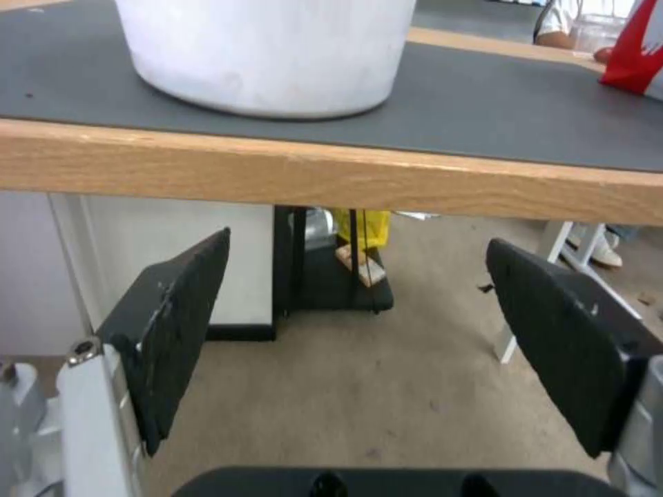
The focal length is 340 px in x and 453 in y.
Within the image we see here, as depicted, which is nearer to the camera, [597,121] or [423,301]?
[597,121]

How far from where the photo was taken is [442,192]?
0.194m

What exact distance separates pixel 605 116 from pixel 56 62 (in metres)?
0.468

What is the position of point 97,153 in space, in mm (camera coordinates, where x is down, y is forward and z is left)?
(-36, 165, 116)

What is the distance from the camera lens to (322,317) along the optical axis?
124.2 centimetres

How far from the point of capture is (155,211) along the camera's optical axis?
0.920m

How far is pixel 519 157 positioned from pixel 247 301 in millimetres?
973

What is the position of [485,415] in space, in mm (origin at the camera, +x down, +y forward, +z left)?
(383, 1028, -473)

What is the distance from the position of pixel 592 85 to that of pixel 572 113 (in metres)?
0.203

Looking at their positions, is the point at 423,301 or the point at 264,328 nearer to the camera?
the point at 264,328

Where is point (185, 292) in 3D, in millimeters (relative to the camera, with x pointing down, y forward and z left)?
(9, 95, 41)

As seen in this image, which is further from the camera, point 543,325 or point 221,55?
point 221,55

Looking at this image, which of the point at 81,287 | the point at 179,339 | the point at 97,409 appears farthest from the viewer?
the point at 81,287

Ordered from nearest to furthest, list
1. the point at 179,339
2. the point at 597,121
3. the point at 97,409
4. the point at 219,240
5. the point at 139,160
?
1. the point at 97,409
2. the point at 179,339
3. the point at 219,240
4. the point at 139,160
5. the point at 597,121

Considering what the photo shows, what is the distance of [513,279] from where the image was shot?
0.366 ft

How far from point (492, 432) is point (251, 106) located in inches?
41.70

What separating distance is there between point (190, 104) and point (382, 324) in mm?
1110

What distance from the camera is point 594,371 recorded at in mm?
82

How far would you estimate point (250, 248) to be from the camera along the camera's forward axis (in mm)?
1011

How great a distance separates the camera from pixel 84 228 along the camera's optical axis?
0.864m

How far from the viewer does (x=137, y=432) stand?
0.248 ft

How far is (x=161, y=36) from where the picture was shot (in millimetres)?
192

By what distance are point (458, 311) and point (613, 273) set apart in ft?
3.221
